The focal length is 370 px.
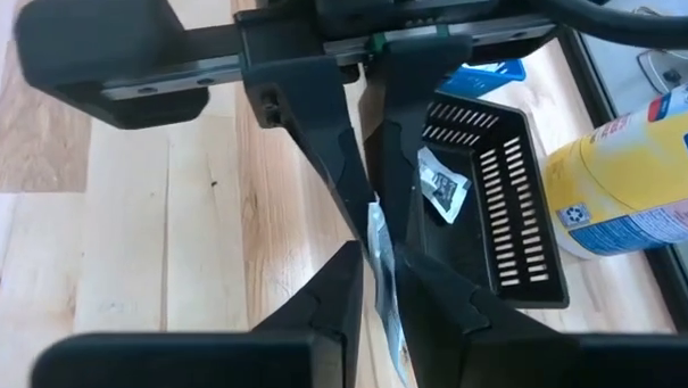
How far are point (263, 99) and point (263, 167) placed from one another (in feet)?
0.484

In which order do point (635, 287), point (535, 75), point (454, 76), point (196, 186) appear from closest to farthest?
point (196, 186) → point (454, 76) → point (635, 287) → point (535, 75)

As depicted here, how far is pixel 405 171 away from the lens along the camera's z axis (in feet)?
0.416

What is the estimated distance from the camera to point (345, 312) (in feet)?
0.214

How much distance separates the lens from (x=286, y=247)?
24.3 centimetres

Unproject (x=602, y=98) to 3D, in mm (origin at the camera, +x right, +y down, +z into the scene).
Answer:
(297, -110, 421)

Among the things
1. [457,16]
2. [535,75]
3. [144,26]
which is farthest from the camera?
[535,75]

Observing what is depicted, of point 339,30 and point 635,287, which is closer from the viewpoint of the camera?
point 339,30

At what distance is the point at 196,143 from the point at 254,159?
0.039 metres

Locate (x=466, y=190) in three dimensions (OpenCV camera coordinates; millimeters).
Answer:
(103, -3, 309)

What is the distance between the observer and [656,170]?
0.249 m

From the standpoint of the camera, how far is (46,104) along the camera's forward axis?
221mm

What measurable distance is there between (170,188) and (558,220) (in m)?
0.309

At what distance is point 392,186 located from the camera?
0.419 ft

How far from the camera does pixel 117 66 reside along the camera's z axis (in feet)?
0.323

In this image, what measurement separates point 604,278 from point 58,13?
42.3 centimetres

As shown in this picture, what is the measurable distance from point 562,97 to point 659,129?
0.192 m

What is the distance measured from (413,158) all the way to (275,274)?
0.468 feet

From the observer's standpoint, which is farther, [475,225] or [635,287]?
[635,287]

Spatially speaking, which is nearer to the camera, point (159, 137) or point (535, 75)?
point (159, 137)

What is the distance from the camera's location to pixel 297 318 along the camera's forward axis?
0.063m

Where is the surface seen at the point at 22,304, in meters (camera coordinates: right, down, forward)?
(-0.162, 0.055, 0.184)

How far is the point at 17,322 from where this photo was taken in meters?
0.181
